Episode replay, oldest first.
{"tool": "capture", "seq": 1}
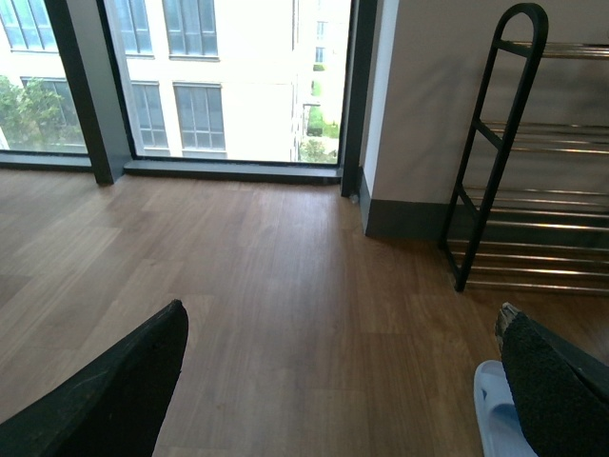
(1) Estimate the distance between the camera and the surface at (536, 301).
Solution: 84.1 centimetres
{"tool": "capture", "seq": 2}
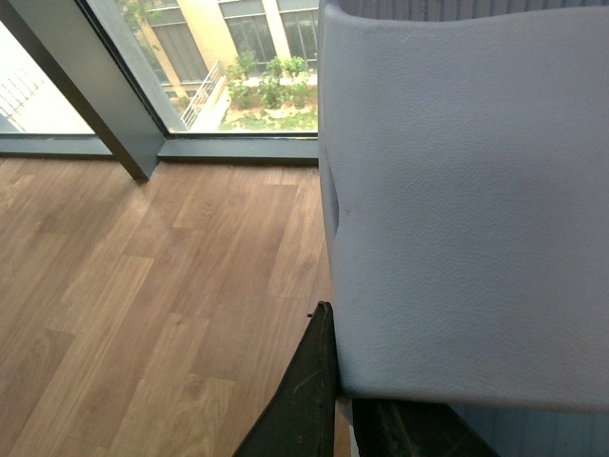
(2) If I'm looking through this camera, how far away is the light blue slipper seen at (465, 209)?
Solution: 6.6 centimetres
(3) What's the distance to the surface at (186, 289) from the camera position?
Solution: 87.4 centimetres
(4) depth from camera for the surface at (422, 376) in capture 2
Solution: 6.5 centimetres
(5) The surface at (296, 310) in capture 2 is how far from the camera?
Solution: 77.1 centimetres
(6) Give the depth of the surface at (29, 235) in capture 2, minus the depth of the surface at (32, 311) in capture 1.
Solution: 33.2 centimetres
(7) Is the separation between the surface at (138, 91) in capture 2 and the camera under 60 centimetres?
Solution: nope
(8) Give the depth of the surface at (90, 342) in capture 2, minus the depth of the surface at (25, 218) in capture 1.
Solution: -27.1 centimetres
